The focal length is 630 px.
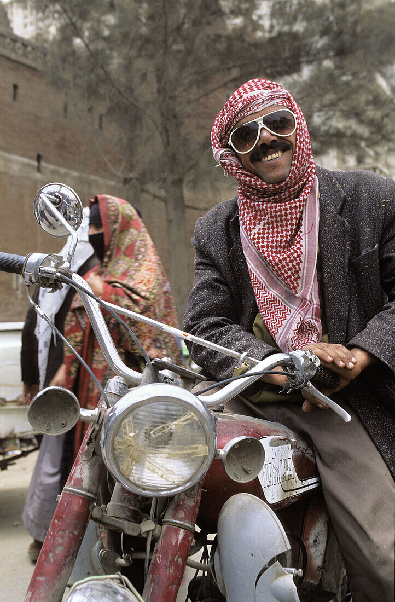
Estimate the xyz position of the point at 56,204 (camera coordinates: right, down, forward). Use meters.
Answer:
(-0.38, -0.26, 1.68)

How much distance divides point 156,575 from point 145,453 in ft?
0.87

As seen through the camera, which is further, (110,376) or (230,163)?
(110,376)

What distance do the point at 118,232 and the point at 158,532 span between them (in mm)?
2419

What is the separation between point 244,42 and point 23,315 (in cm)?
804

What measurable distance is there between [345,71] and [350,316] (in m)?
10.0

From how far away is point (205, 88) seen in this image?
38.1ft

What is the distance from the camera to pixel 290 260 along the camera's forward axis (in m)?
2.03

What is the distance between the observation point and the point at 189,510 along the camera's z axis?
1386 millimetres

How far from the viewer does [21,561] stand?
381cm

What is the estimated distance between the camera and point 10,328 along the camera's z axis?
179 inches

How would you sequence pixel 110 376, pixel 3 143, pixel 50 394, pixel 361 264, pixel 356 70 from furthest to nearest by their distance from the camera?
pixel 3 143, pixel 356 70, pixel 110 376, pixel 361 264, pixel 50 394

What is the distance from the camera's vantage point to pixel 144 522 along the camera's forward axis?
1.38 meters

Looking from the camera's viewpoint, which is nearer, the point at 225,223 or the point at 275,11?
the point at 225,223

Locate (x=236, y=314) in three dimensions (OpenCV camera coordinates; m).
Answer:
(0.14, 0.05, 2.23)

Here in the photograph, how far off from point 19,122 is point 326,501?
602 inches

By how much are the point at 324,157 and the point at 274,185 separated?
31.9 ft

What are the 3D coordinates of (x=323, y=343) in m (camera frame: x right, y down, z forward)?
(0.36, 0.12, 1.80)

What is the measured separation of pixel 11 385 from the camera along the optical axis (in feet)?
14.6

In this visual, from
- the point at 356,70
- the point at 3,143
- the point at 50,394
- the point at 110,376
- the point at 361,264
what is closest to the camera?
the point at 50,394

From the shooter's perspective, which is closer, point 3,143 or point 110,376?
point 110,376

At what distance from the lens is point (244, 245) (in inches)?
86.6

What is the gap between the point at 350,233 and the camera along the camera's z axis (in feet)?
6.80
